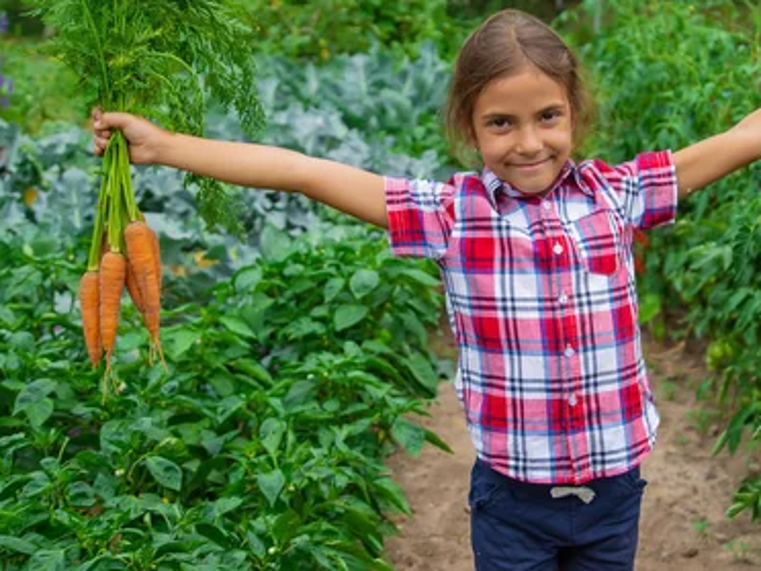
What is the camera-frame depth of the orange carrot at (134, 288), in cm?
282.6
